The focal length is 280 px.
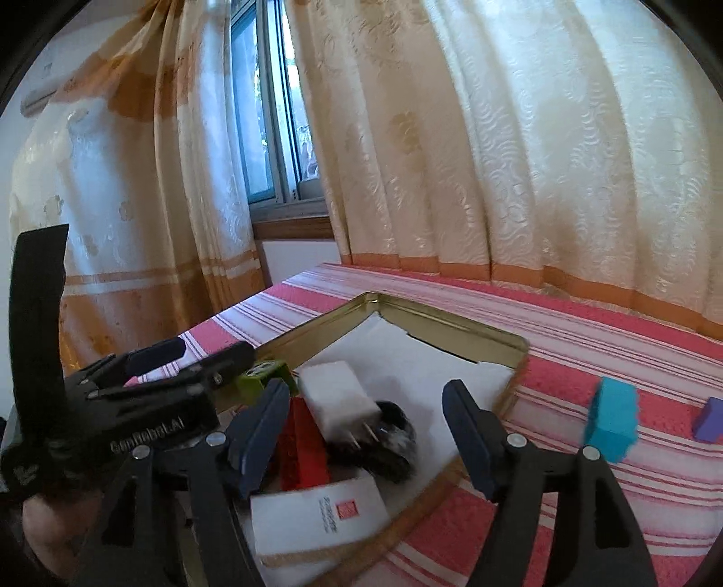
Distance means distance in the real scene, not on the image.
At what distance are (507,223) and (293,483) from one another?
1.332 ft

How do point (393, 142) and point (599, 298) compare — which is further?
point (393, 142)

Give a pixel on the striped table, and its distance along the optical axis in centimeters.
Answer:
[564,360], 23.8 centimeters

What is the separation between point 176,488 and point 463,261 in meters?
0.46

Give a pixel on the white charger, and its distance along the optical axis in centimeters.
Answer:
[336,402], 16.7 centimeters

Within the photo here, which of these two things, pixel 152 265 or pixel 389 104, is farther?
pixel 152 265

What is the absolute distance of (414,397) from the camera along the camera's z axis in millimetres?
231

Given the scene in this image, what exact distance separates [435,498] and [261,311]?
0.41m

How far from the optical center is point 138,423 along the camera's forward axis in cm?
8.1

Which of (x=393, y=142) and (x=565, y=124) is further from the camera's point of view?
(x=393, y=142)

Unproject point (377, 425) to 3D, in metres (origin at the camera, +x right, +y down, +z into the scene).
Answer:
(0.008, 0.072, 0.163)

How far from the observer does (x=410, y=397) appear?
0.759 feet

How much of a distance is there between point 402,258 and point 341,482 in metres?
0.44

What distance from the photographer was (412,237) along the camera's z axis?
485 millimetres

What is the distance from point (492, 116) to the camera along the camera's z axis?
0.27 meters

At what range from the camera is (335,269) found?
0.60 metres

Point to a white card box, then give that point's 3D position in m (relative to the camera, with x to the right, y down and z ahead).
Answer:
(315, 510), at (-0.027, 0.111, 0.123)

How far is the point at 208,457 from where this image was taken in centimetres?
6.3

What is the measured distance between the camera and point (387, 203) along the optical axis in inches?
18.53

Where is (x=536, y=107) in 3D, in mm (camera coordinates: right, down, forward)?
(250, -298, 264)
